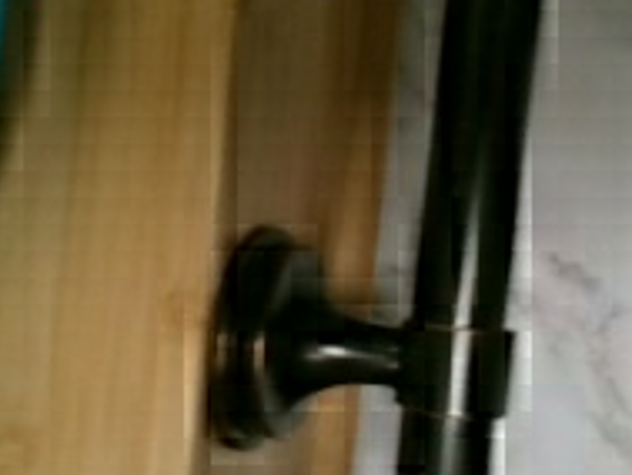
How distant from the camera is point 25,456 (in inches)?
7.87

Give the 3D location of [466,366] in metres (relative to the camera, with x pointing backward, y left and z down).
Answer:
(-0.215, -0.032, 0.027)

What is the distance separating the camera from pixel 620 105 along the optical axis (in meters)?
0.293

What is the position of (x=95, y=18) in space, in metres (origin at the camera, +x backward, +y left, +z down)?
(-0.196, 0.041, -0.041)

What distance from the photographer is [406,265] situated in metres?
0.308

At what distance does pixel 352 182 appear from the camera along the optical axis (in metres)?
0.294

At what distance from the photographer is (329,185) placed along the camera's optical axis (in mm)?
277

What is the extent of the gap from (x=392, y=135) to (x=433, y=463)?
12.3 cm

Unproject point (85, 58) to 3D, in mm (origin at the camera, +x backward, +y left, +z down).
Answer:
(-197, 43, -33)

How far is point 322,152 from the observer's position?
267mm

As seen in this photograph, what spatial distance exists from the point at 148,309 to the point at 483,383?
7.2cm

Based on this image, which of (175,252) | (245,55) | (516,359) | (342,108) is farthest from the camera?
(516,359)

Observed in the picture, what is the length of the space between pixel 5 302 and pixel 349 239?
11.9cm

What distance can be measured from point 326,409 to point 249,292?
0.296ft

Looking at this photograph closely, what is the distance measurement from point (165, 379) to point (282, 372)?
32mm

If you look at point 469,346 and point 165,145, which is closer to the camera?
point 165,145

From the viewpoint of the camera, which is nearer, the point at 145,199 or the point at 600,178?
the point at 145,199

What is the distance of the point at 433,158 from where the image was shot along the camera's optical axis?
22.1cm

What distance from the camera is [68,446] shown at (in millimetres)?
197

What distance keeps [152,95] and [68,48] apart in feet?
0.063

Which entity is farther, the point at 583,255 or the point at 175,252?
the point at 583,255

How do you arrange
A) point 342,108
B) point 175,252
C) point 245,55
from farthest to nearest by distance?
1. point 342,108
2. point 245,55
3. point 175,252

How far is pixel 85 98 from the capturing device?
19.7 centimetres
